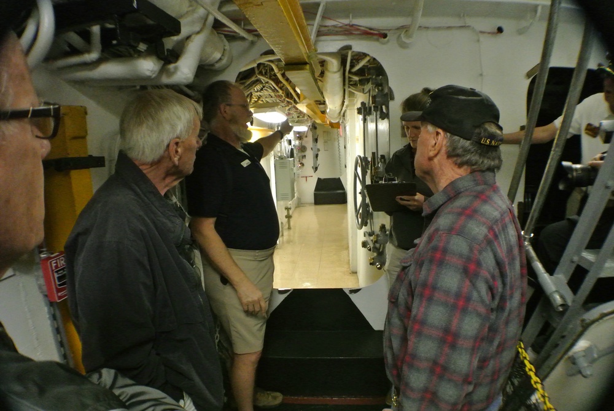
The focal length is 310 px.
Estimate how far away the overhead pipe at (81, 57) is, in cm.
111.8
